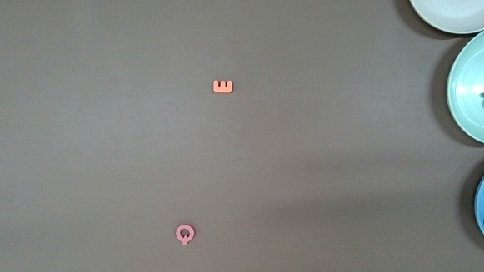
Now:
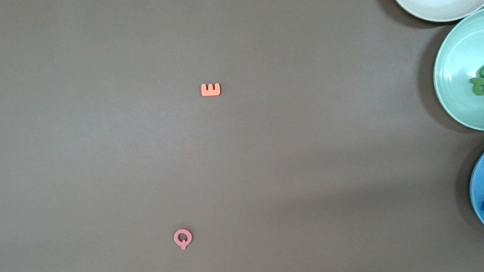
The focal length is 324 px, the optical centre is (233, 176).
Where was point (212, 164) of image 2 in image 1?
[219, 161]
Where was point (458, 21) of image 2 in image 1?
[475, 34]
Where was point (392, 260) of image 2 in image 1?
[392, 269]
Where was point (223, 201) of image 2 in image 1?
[228, 199]
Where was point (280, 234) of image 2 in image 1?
[282, 235]
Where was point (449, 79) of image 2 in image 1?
[462, 92]
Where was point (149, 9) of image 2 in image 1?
[166, 1]
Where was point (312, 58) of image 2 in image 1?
[327, 62]
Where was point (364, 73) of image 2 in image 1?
[377, 80]
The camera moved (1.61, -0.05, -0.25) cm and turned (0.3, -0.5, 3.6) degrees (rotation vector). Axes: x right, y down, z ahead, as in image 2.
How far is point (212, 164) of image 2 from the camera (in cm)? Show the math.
In image 1: (219, 161)
Lens distortion: small
Corrected for the turn = (219, 161) rotated by (-0.3, 0.5, -3.6) degrees = (221, 164)
Parallax in x = 221 - 212 = 9 px, too small to triangulate
Estimated depth ≈ 58.0 cm
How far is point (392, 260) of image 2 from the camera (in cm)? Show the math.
In image 1: (392, 269)
Lens distortion: small
Corrected for the turn = (392, 269) rotated by (-0.3, 0.5, -3.6) degrees = (401, 261)
Parallax in x = 401 - 392 = 9 px, too small to triangulate
Estimated depth ≈ 59.5 cm
